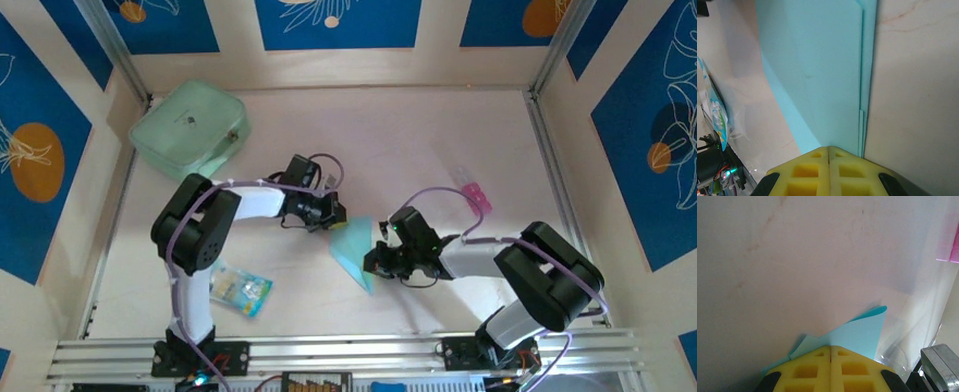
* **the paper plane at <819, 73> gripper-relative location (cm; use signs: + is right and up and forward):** -0.5, +4.6, +1.1
